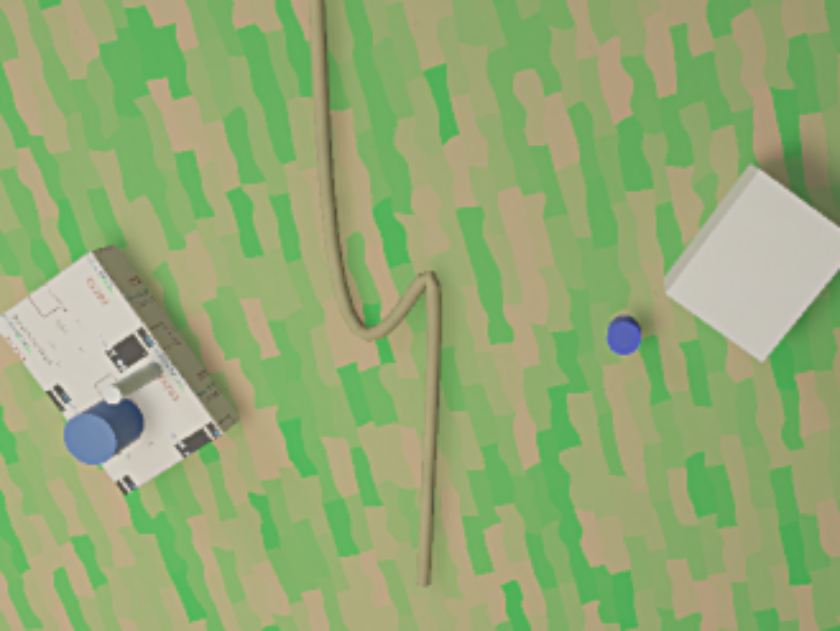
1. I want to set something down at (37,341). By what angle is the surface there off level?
approximately 0°
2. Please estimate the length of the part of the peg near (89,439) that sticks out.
approximately 2.6 cm
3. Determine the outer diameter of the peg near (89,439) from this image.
approximately 2.4 cm
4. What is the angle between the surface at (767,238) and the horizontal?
approximately 0°
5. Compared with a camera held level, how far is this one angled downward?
approximately 73°
